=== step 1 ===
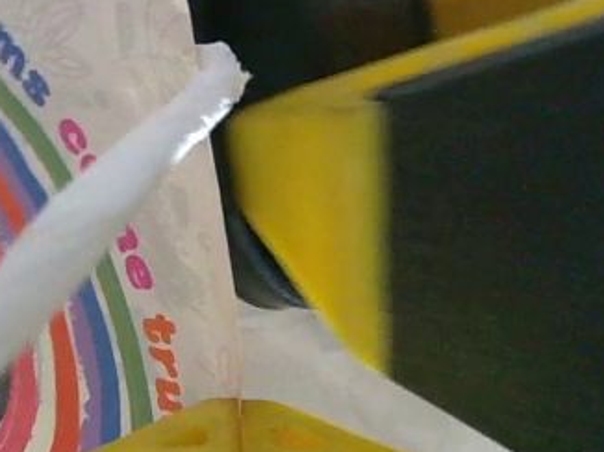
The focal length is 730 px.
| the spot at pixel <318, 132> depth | 8cm |
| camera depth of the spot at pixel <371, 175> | 8cm |
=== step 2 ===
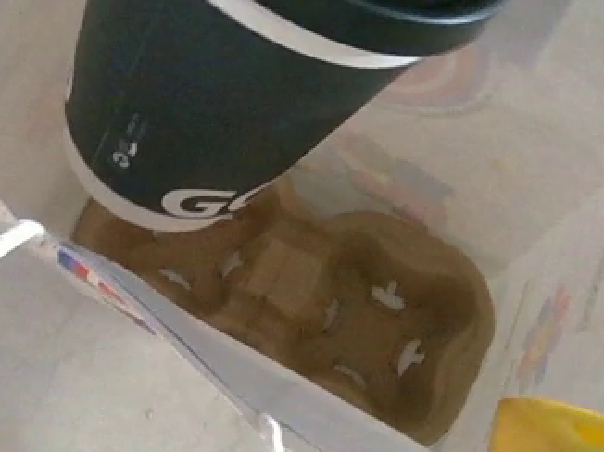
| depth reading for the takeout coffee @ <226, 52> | 14cm |
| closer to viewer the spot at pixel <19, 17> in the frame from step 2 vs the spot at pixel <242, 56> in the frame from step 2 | The spot at pixel <242, 56> in the frame from step 2 |
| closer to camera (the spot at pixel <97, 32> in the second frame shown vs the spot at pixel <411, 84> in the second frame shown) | The spot at pixel <97, 32> in the second frame shown |
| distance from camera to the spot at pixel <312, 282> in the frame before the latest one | 10cm |
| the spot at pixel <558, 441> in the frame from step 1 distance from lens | 8cm |
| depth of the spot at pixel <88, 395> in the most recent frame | 41cm |
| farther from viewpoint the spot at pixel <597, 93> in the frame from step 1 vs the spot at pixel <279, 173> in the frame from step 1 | The spot at pixel <279, 173> in the frame from step 1 |
